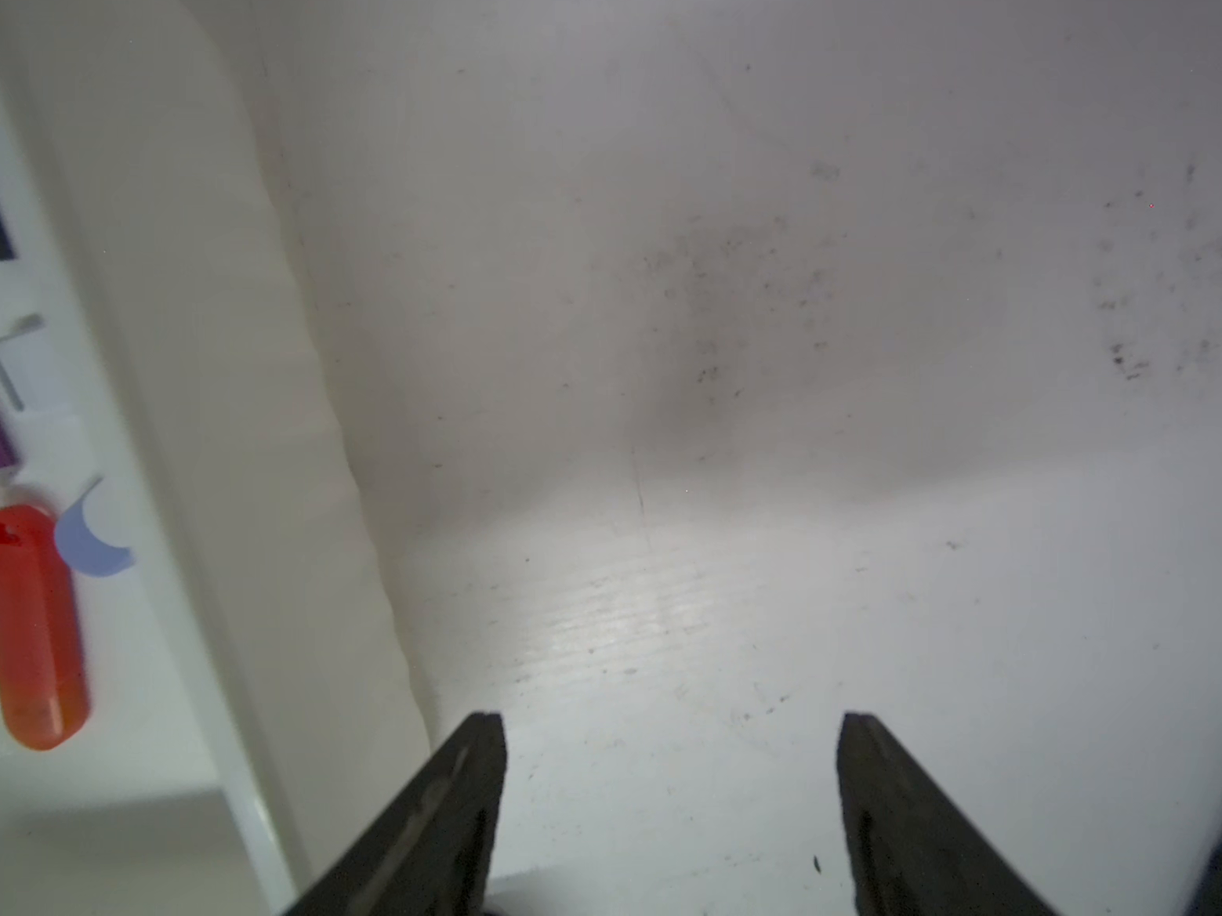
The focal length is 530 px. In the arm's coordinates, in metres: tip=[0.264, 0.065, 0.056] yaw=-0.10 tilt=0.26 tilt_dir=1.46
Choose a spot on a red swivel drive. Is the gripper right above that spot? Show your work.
Red swivel drive: at (52, 643)
Where the gripper would land: (656, 603)
Gap right in the picture ≈ -0.162 m
Gap up in the picture ≈ -0.008 m
Picture right, in the arm's axes = (cos(yaw), sin(yaw)) = (cos(-0.10), sin(-0.10)) = (0.995, -0.100)
Picture up, in the arm's axes = (-sin(yaw), cos(yaw)) = (0.100, 0.995)
Move = gap right × picture right + gap up × picture up = -0.162 × (0.995, -0.100) + (-0.008) × (0.100, 0.995) = (-0.162, 0.008) m
Goal = tip + move = (0.264, 0.065) + (-0.162, 0.008) = (0.102, 0.073) m
Distance to move = √((-0.162)² + 0.008²) = 0.162 m
Lined up (within 0.02 m)? 0.162 ≥ 0.02, so no
